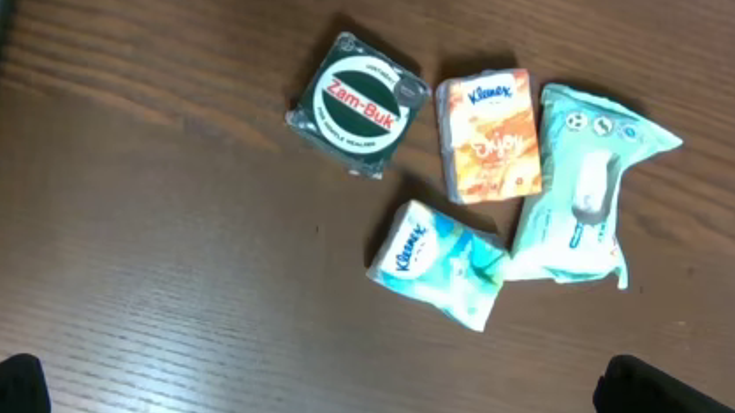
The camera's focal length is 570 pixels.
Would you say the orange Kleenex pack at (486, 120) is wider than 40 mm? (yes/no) Yes
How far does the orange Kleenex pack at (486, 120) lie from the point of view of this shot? About 328 mm from the camera.
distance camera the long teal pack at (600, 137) The long teal pack at (600, 137) sits about 335 mm away.
